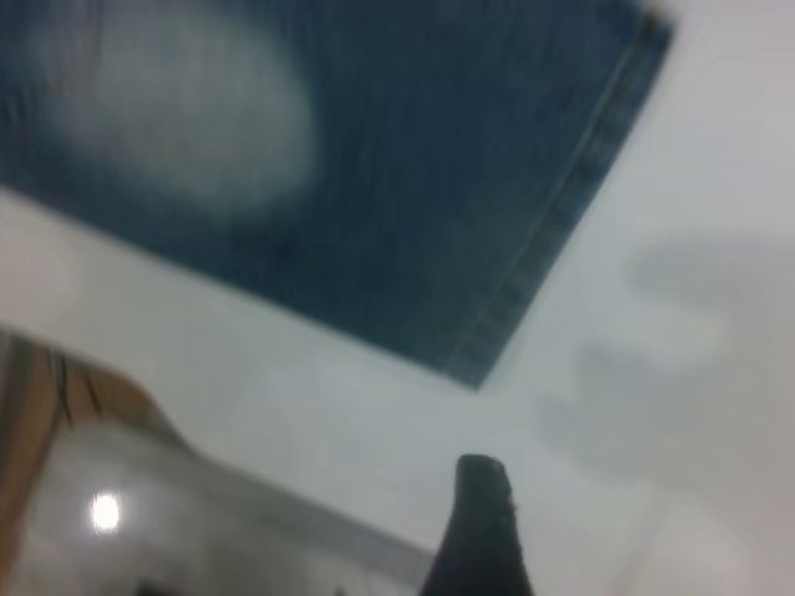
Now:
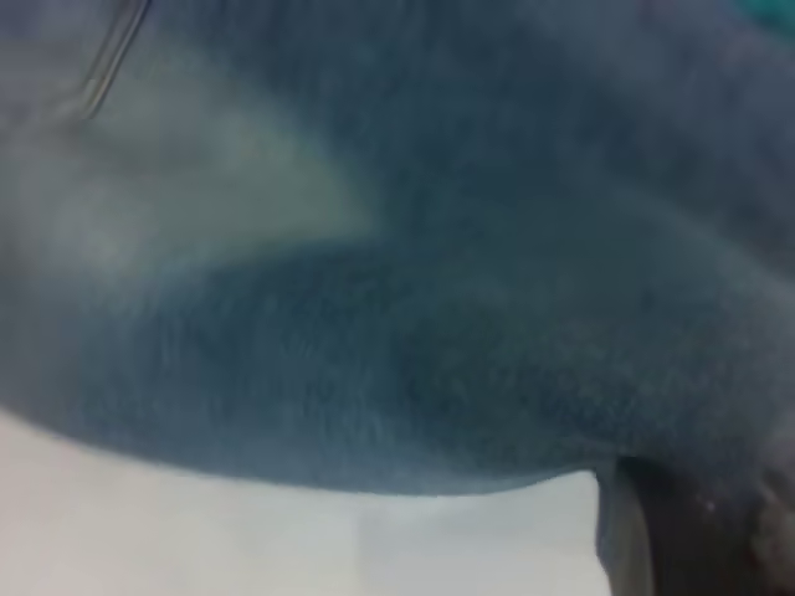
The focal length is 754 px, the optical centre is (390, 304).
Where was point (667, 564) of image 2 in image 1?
on the gripper
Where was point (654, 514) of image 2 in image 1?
on the gripper
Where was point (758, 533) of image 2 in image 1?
on the gripper
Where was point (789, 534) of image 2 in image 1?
on the gripper
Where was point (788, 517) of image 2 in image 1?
on the gripper
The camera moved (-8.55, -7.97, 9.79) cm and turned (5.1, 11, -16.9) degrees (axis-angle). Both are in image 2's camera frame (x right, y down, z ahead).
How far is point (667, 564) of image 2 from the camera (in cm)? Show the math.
Match in image 1: it moves with the camera, so can't triangulate
Estimated depth ≈ 9.0 cm
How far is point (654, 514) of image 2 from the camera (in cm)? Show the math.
Match in image 1: it moves with the camera, so can't triangulate
Estimated depth ≈ 10.2 cm
